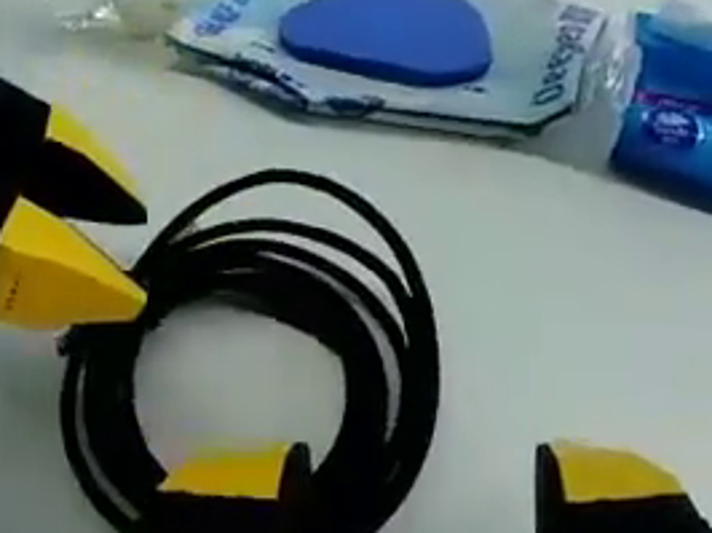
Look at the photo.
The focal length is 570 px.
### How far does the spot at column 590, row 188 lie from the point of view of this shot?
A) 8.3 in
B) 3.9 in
A

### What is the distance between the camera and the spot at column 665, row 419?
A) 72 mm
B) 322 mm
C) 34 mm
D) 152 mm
D

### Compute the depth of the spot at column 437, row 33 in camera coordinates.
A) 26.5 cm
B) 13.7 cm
A

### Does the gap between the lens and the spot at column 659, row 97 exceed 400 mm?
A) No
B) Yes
A

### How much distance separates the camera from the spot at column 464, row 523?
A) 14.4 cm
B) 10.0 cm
A

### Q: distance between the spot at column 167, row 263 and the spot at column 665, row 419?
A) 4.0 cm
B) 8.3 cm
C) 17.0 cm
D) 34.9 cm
C

